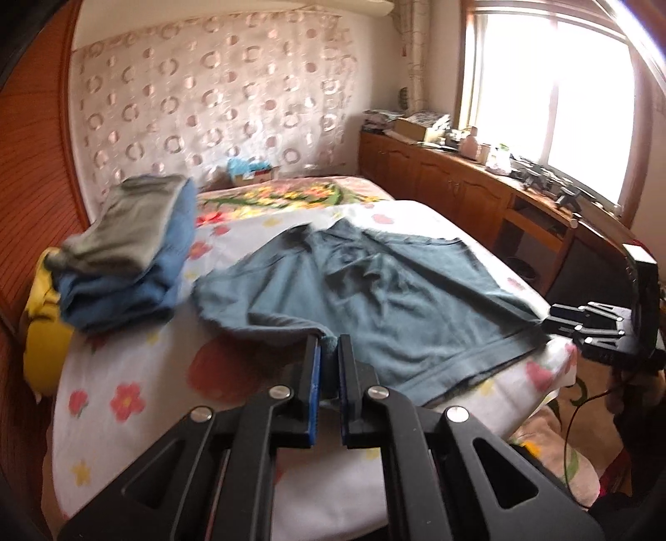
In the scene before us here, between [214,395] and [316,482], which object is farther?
[214,395]

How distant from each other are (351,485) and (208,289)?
25.4 cm

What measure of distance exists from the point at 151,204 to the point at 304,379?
1.036ft

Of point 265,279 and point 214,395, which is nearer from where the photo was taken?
point 214,395

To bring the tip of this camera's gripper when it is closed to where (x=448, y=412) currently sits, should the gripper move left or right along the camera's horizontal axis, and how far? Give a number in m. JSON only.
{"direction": "right", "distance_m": 0.035}

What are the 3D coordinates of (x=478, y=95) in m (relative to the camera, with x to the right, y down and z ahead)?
(1.163, -1.430, 1.377)

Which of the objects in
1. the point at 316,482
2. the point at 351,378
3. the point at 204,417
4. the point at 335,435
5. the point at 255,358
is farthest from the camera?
the point at 255,358

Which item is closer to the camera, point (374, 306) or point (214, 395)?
point (214, 395)

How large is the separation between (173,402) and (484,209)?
1.556 metres

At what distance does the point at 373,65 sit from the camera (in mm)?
1696

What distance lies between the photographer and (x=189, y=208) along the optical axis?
1.073ft

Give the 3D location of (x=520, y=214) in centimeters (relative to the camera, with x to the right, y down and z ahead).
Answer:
(98.0, -32.2, 103.2)

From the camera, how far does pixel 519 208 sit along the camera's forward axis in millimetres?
1069

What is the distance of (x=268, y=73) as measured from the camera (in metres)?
1.451

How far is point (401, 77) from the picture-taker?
1.801 metres

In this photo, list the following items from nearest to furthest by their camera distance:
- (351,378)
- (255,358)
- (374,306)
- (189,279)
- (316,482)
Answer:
(351,378) → (316,482) → (255,358) → (374,306) → (189,279)

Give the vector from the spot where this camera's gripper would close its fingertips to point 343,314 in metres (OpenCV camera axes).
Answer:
(0.013, 0.005, 0.132)

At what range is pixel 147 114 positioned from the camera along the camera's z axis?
1.218 metres

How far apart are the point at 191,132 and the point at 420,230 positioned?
1887 millimetres

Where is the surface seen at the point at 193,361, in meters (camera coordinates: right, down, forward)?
(-0.137, 0.084, 0.218)

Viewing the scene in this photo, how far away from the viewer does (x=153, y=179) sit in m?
0.327

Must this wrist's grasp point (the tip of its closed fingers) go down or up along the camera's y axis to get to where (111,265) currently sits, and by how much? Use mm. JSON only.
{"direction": "up", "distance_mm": 46}

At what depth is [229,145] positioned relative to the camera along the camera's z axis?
1707mm

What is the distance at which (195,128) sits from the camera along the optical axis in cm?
149.0

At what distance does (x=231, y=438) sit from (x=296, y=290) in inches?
8.45

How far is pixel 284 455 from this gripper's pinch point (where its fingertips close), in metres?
0.112

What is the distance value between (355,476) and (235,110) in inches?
84.08
